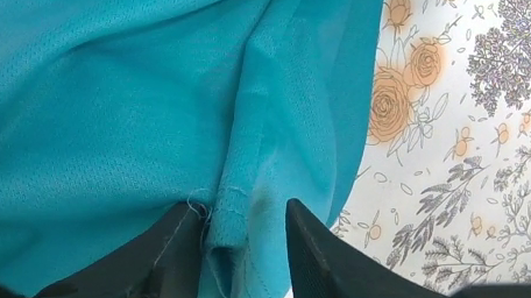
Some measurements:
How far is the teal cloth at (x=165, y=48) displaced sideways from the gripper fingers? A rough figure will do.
left 3 centimeters
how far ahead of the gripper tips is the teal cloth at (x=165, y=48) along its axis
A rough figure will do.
~6 centimeters
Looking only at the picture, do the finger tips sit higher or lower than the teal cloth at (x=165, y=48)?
lower
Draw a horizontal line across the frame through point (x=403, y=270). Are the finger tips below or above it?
above
